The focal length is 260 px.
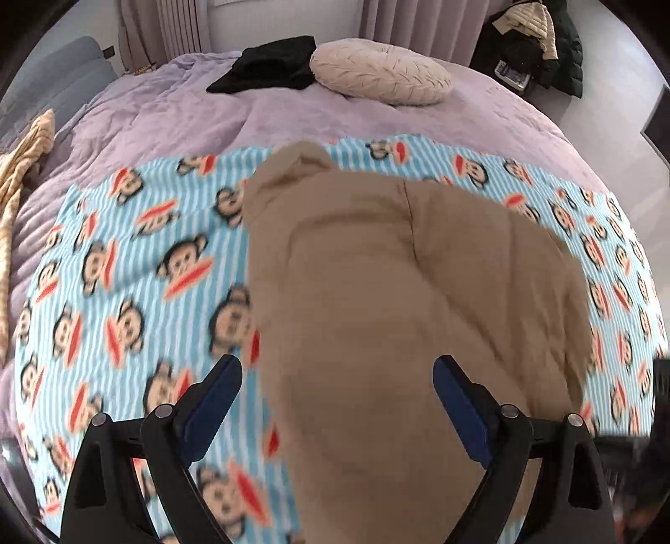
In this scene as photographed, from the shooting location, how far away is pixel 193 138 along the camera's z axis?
1.296 feet

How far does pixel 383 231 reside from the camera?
17.1cm

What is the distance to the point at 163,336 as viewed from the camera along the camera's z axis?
0.232 m

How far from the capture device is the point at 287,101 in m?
0.462

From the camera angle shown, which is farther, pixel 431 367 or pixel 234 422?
pixel 234 422

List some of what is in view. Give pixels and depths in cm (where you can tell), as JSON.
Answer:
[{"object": "cream round pillow", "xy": [381, 75], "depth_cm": 41.2}, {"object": "blue striped monkey-print blanket", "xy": [126, 293], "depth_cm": 24.9}, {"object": "tan puffy jacket", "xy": [398, 314], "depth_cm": 14.7}, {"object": "lilac bedspread", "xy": [168, 126], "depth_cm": 43.5}, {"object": "striped beige cloth", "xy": [21, 168]}, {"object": "black garment", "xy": [268, 67], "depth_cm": 50.0}]

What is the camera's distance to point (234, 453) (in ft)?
0.618

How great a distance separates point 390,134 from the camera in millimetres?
404

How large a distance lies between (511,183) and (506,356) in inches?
15.87

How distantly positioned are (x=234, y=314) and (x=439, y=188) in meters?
0.222

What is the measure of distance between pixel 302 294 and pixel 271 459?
0.159 meters

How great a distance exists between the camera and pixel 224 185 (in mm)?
314

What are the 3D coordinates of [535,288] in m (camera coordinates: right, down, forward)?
(0.133, 0.002, 0.136)

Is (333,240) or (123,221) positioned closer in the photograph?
(333,240)

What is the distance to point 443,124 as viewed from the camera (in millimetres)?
453

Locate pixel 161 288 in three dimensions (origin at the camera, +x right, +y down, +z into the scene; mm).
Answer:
(-210, 4, 257)

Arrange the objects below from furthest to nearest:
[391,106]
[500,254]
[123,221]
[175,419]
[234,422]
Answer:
[391,106] → [123,221] → [234,422] → [500,254] → [175,419]

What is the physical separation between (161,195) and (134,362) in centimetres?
24.2
